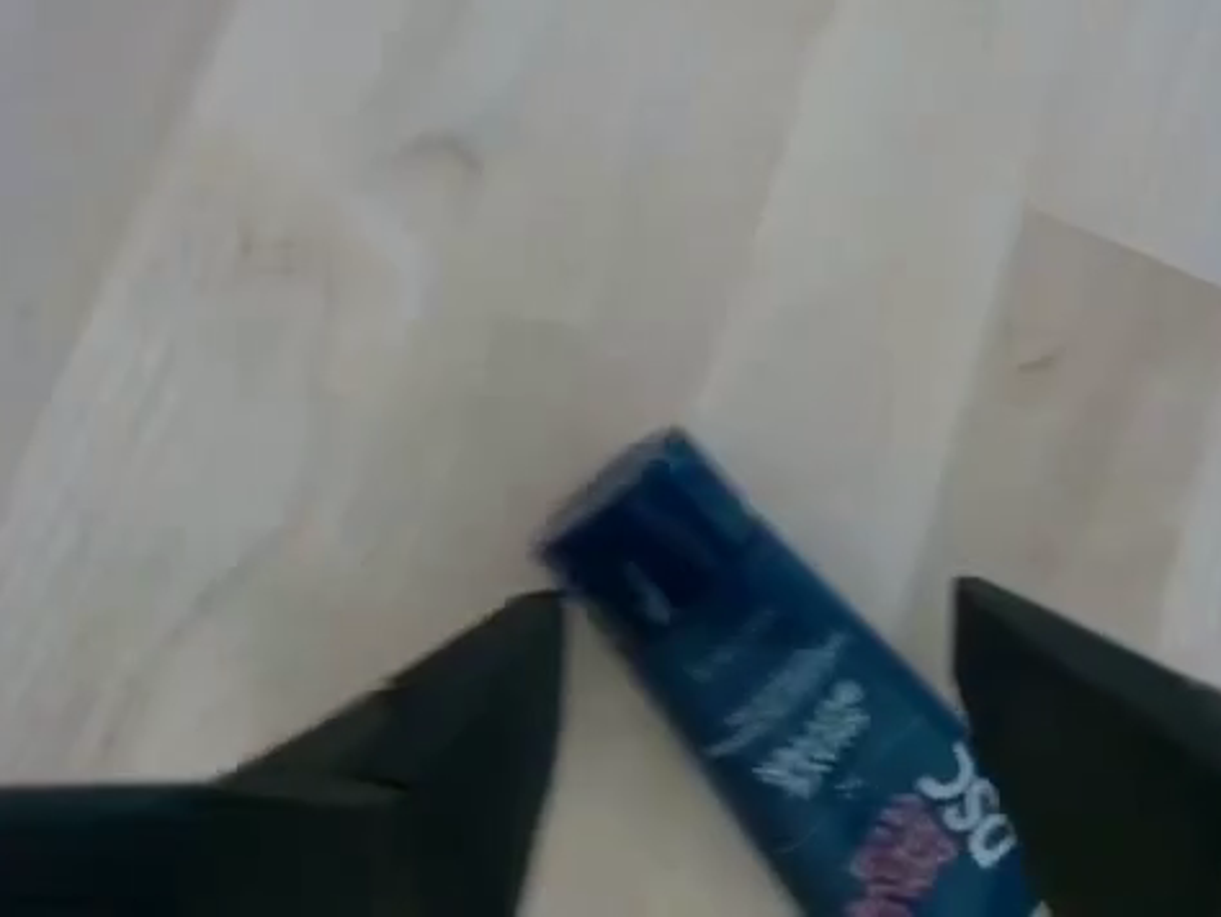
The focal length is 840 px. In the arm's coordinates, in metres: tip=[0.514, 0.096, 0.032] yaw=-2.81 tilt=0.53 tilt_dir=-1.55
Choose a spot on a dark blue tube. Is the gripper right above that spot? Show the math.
Dark blue tube: pixel (779, 691)
Spot straight below the gripper: (753, 608)
Offset right in the picture ~ 0.003 m
Offset up in the picture ~ -0.010 m
Picture right, in the arm's axes = (cos(yaw), sin(yaw)) = (cos(-2.81), sin(-2.81)) = (-0.946, -0.326)
Picture up, in the arm's axes = (-sin(yaw), cos(yaw)) = (0.326, -0.946)
Move = offset right * picture right + offset up * picture up = 0.003 * (-0.946, -0.326) + (-0.010) * (0.326, -0.946) = (-0.006, 0.008) m
New position = tip + move = (0.514, 0.096) + (-0.006, 0.008) = (0.508, 0.104) m
Distance to move = sqrt((-0.006)**2 + 0.008**2) = 0.010 m
Lined up (within 0.02 m)? 0.010 < 0.02, so yes
